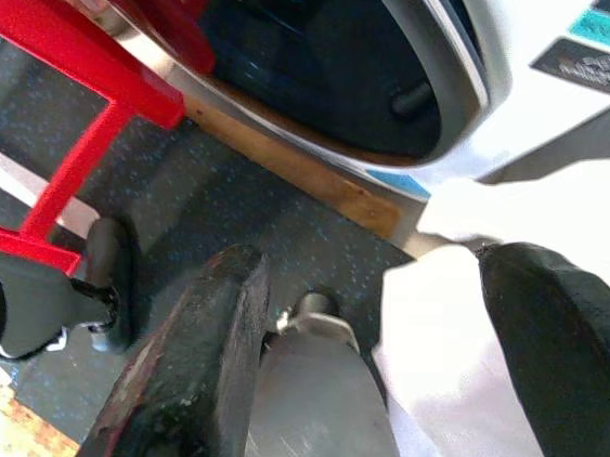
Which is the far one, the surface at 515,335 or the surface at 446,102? surface at 446,102
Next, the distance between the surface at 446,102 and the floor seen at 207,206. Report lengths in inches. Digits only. 18.0
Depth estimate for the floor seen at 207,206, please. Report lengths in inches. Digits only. 25.5
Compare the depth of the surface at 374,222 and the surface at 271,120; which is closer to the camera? surface at 271,120
